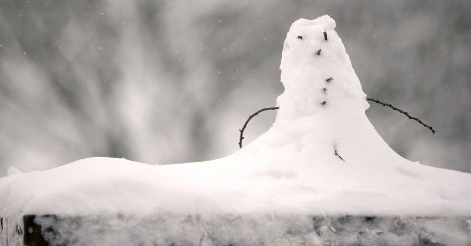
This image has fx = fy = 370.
distance camera the dark stick piece @ (403, 112)
A. 111.8cm B. 24.7cm C. 238.1cm D. 52.5cm
D

how far away is pixel (345, 159) from the camera in this shot
A. 21.0cm B. 44.6cm C. 94.8cm
B

Now find how far the dark stick piece @ (403, 112) is from pixel (332, 73).
A. 11.5cm B. 17.5cm
A

Compute the depth of pixel (87, 185) in camera coordinates.
A. 17.1cm B. 8.5cm C. 34.3cm D. 4.2cm
C

Need depth of pixel (356, 210) from the camera.
A. 36.0cm B. 10.9cm C. 65.3cm D. 19.8cm
A

Along the viewing direction, how far away is pixel (332, 73)?
A. 52.7cm B. 34.0cm C. 22.0cm
A

